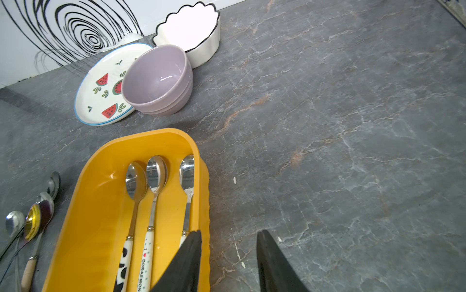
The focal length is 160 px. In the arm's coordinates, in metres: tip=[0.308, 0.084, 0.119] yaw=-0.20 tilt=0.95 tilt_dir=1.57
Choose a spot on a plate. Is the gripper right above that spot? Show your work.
Plate: pixel (101, 105)
Where the gripper would land: (254, 236)
Error right in the picture ~ -0.311 m
Error up in the picture ~ 0.227 m
Picture right, in the arm's axes = (cos(yaw), sin(yaw)) = (cos(-0.20), sin(-0.20)) = (0.980, -0.199)
Picture up, in the arm's axes = (-sin(yaw), cos(yaw)) = (0.199, 0.980)
Move = error right * picture right + error up * picture up = -0.311 * (0.980, -0.199) + 0.227 * (0.199, 0.980) = (-0.260, 0.284) m
Goal = tip + move = (0.308, 0.084) + (-0.260, 0.284) = (0.048, 0.368) m
Length of the move = sqrt((-0.260)**2 + 0.284**2) = 0.385 m
Lined up (within 0.02 m)? 0.385 >= 0.02, so no
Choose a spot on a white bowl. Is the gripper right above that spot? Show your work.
White bowl: pixel (190, 28)
Where the gripper would land: (254, 236)
Error right in the picture ~ -0.116 m
Error up in the picture ~ 0.381 m
Picture right, in the arm's axes = (cos(yaw), sin(yaw)) = (cos(-0.20), sin(-0.20)) = (0.980, -0.199)
Picture up, in the arm's axes = (-sin(yaw), cos(yaw)) = (0.199, 0.980)
Move = error right * picture right + error up * picture up = -0.116 * (0.980, -0.199) + 0.381 * (0.199, 0.980) = (-0.038, 0.396) m
Goal = tip + move = (0.308, 0.084) + (-0.038, 0.396) = (0.270, 0.480) m
Length of the move = sqrt((-0.038)**2 + 0.396**2) = 0.398 m
Lined up (within 0.02 m)? 0.398 >= 0.02, so no
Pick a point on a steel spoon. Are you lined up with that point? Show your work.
Steel spoon: pixel (136, 181)
Where the gripper would land: (254, 236)
Error right in the picture ~ -0.163 m
Error up in the picture ~ 0.063 m
Picture right, in the arm's axes = (cos(yaw), sin(yaw)) = (cos(-0.20), sin(-0.20)) = (0.980, -0.199)
Picture up, in the arm's axes = (-sin(yaw), cos(yaw)) = (0.199, 0.980)
Move = error right * picture right + error up * picture up = -0.163 * (0.980, -0.199) + 0.063 * (0.199, 0.980) = (-0.147, 0.094) m
Goal = tip + move = (0.308, 0.084) + (-0.147, 0.094) = (0.161, 0.178) m
Length of the move = sqrt((-0.147)**2 + 0.094**2) = 0.174 m
Lined up (within 0.02 m)? 0.174 >= 0.02, so no
